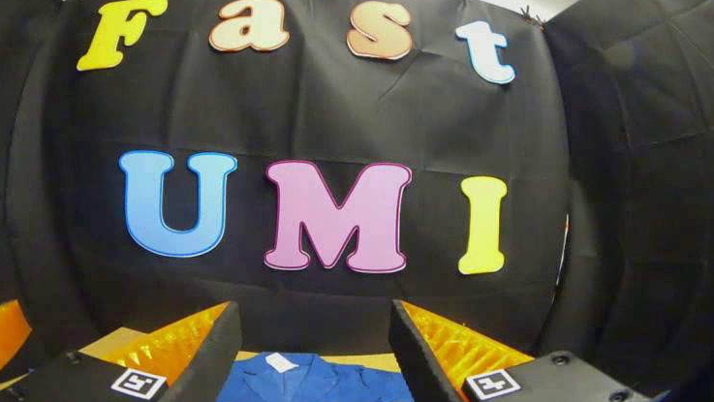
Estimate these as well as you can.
The camera sees point <98, 108> at a depth of 25.2 inches.
Of point <557, 201> and point <200, 225>, the one nearer the lens is point <200, 225>.
Judging by eye, point <538, 232> is 33.0 inches from the camera.
The camera depth at point <388, 28> is 31.7 inches.
From where the picture was taken, point <299, 30> is about 29.6 inches away.
Point <440, 231> appears at a camera distance of 30.8 inches.
